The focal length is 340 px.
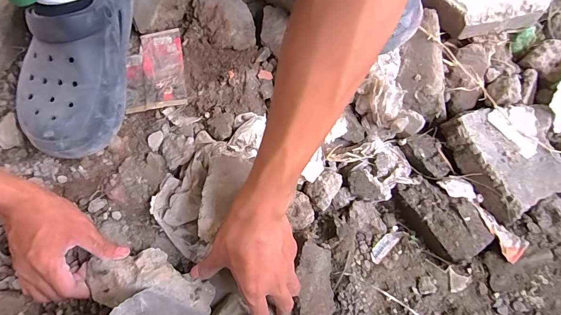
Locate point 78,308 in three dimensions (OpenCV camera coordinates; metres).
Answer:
(-0.243, 0.182, 0.408)

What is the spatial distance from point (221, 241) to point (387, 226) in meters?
0.230

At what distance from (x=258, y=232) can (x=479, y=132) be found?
33.8 cm

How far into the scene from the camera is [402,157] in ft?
1.607

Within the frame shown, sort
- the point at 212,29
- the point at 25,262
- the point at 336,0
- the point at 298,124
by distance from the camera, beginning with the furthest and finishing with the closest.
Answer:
the point at 212,29, the point at 25,262, the point at 298,124, the point at 336,0

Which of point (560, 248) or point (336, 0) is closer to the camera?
point (336, 0)

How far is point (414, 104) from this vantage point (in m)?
0.480

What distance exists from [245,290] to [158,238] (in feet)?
0.509

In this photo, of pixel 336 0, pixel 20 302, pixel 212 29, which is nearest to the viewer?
pixel 336 0

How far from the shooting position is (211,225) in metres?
0.369

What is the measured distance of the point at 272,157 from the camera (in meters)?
0.289

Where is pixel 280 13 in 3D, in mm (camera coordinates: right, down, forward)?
(0, -201, 475)

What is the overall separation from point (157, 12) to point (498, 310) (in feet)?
1.885

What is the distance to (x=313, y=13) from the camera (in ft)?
0.760

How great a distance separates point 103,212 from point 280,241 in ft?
0.815

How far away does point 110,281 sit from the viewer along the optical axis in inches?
14.87

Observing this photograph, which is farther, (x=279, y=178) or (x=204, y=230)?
(x=204, y=230)

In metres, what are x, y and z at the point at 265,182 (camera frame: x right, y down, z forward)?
(-0.013, 0.022, 0.298)

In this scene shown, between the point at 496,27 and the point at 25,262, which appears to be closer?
the point at 25,262

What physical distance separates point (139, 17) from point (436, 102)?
429mm

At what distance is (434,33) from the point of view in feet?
1.602

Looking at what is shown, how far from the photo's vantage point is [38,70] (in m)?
0.404

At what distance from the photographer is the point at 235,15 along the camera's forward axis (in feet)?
1.608
